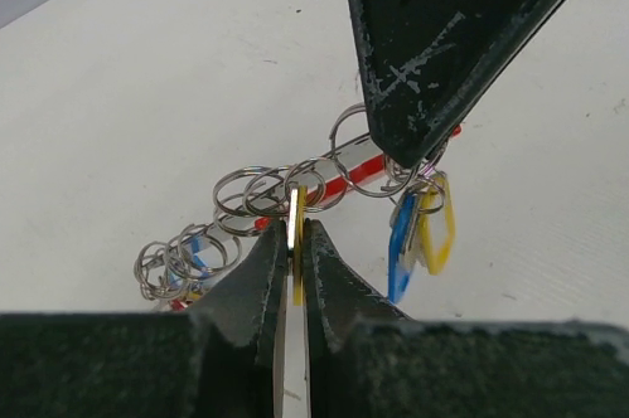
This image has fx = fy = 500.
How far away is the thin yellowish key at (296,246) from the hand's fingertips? 26 mm
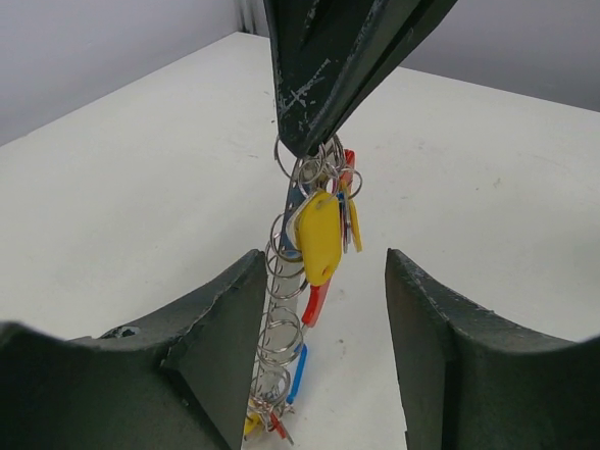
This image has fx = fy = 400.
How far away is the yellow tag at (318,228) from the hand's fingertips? 12 mm
